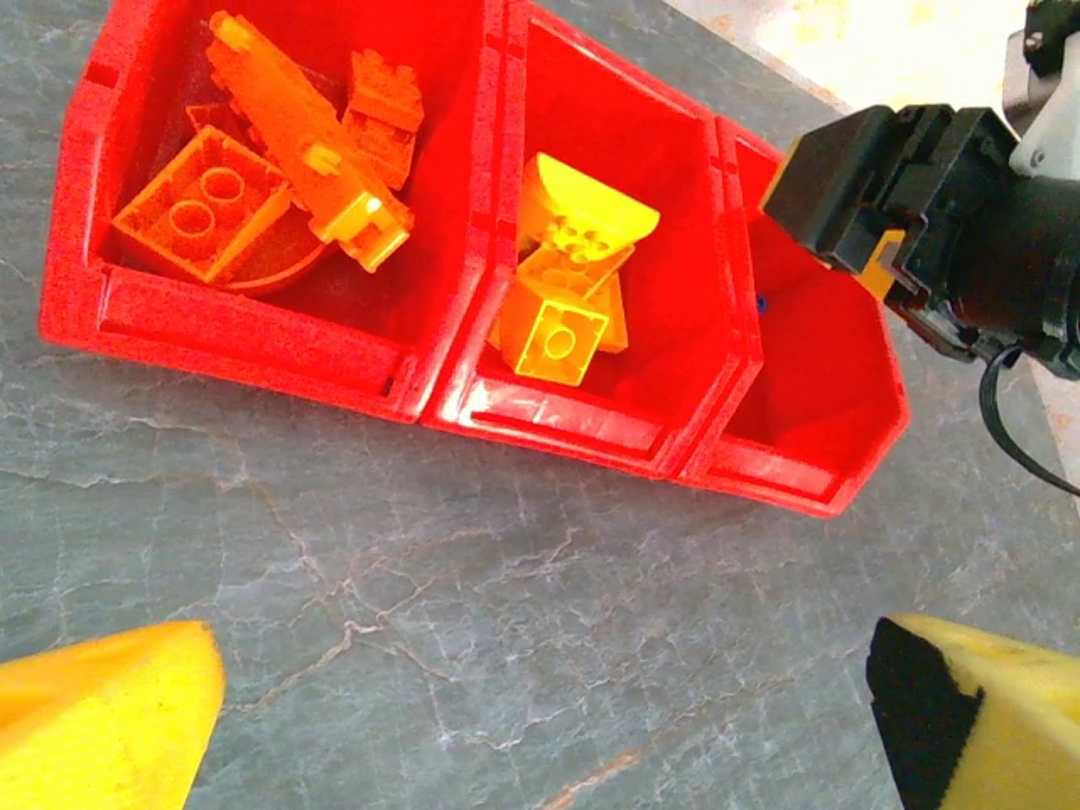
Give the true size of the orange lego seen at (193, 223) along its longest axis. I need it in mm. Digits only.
51

